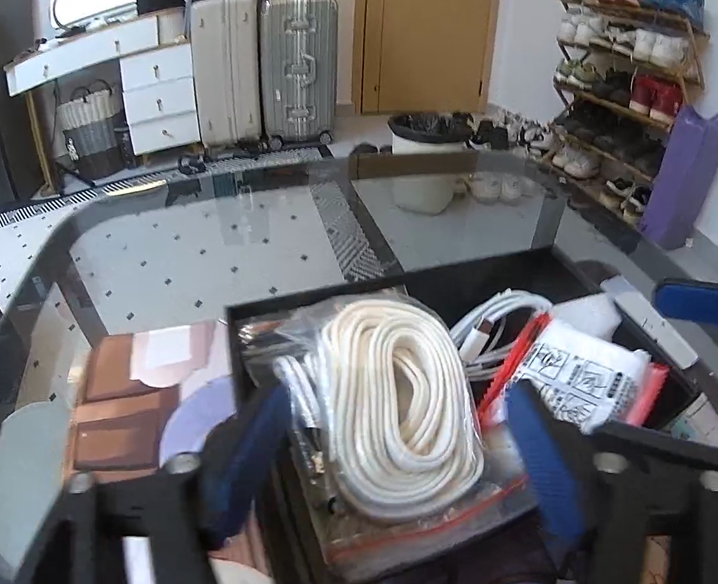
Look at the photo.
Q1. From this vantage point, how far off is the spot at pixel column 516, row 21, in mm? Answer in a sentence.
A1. The range from the camera to the spot at pixel column 516, row 21 is 1849mm.

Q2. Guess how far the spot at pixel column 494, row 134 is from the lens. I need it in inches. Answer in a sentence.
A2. Along the camera's viewing axis, the spot at pixel column 494, row 134 is 67in out.

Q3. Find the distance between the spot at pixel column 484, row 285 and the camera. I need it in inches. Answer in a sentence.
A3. The z-distance from the camera to the spot at pixel column 484, row 285 is 8in.

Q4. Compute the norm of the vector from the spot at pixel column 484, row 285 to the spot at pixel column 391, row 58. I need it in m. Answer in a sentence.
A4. The spot at pixel column 484, row 285 and the spot at pixel column 391, row 58 sit about 2.34m from each other.

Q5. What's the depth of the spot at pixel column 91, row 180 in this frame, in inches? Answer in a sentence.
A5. The spot at pixel column 91, row 180 appears at a camera distance of 63in.

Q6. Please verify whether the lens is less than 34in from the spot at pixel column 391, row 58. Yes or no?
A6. no

